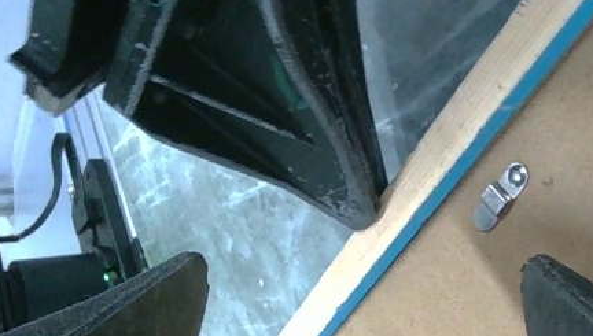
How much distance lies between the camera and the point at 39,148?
2.049ft

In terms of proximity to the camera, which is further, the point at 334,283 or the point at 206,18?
the point at 334,283

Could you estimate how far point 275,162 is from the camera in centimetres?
18.8

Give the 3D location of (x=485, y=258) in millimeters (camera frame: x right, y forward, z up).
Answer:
(54, 165, -26)

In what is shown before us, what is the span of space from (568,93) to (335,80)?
0.061 meters

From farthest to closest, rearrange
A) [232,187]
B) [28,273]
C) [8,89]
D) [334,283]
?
1. [8,89]
2. [28,273]
3. [232,187]
4. [334,283]

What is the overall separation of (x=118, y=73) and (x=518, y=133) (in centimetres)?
10.8

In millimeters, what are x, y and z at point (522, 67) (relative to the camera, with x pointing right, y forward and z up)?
(57, 145, 25)

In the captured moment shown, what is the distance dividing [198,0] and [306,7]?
2.7cm

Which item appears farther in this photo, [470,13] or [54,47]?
[470,13]

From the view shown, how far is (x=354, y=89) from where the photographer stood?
0.166m

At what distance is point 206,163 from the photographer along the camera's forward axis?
334 millimetres

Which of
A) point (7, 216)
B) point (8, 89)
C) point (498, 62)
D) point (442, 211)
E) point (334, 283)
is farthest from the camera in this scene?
point (7, 216)

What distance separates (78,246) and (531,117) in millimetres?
414

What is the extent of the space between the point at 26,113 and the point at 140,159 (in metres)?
0.305

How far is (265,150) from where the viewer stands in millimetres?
186

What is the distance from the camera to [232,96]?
0.170 meters

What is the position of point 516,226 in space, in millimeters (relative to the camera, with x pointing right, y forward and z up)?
(60, 156, -16)

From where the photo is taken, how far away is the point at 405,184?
18.0 cm

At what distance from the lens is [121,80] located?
16.9 centimetres

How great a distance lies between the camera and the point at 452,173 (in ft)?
0.549

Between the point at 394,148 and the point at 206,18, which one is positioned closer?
the point at 206,18

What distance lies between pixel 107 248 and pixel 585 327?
381 mm
